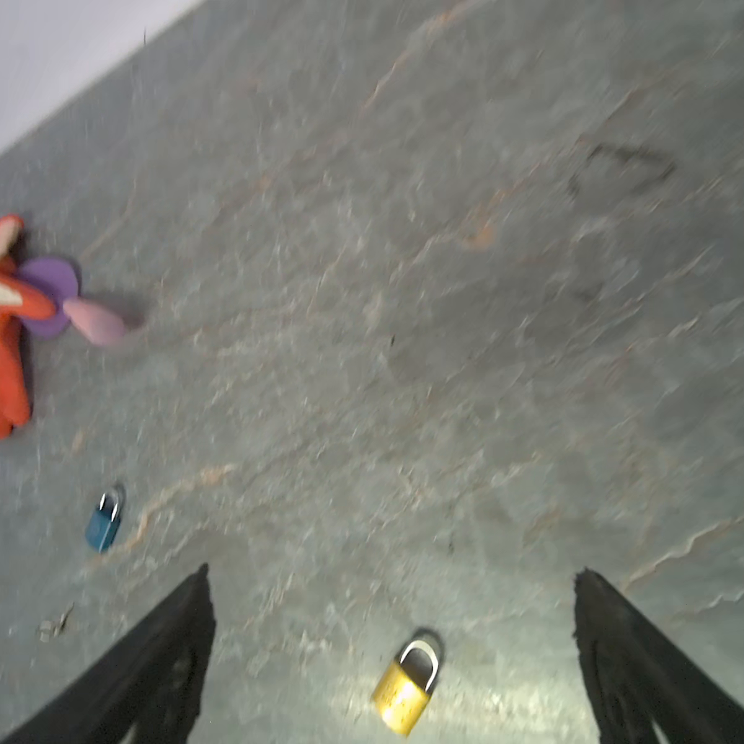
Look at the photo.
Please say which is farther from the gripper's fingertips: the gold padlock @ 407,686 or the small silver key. small silver key
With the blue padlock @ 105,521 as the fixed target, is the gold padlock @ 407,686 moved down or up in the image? up
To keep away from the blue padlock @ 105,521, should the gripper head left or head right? right
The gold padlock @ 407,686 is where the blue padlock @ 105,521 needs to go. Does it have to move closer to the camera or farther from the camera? closer
